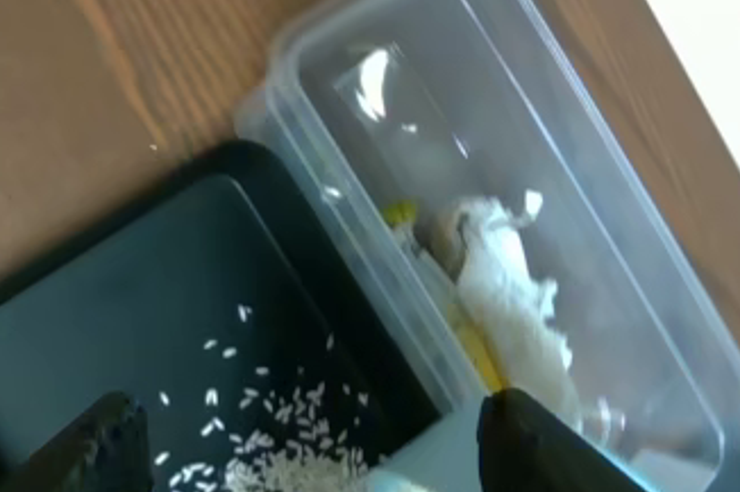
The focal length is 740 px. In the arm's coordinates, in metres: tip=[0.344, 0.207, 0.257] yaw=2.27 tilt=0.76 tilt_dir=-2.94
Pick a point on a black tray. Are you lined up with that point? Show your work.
Black tray: at (98, 325)
Spot straight below the gripper: (62, 343)
Offset right in the image ≈ 0.016 m
Offset up in the image ≈ 0.008 m
Image right, in the arm's axes = (cos(yaw), sin(yaw)) = (cos(2.27), sin(2.27)) = (-0.644, 0.765)
Image up, in the arm's axes = (-sin(yaw), cos(yaw)) = (-0.765, -0.644)
Move = offset right * image right + offset up * image up = 0.016 * (-0.644, 0.765) + 0.008 * (-0.765, -0.644) = (-0.016, 0.007) m
Goal = tip + move = (0.344, 0.207) + (-0.016, 0.007) = (0.328, 0.214) m
Distance to move = sqrt((-0.016)^2 + 0.007^2) = 0.017 m
Lined up (within 0.02 m)? 0.017 < 0.02, so yes
